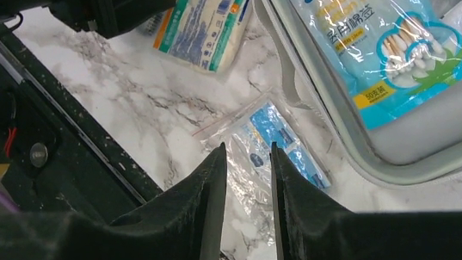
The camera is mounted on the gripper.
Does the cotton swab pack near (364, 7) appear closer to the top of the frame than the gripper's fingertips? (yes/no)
Yes.

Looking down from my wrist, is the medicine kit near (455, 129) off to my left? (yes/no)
No

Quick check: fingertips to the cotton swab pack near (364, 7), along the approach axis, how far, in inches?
I'd say 6.0 in.

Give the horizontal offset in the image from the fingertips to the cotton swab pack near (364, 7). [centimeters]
Estimate: 8.8 cm to the right.

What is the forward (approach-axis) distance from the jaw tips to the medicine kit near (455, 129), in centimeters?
7.1 cm.

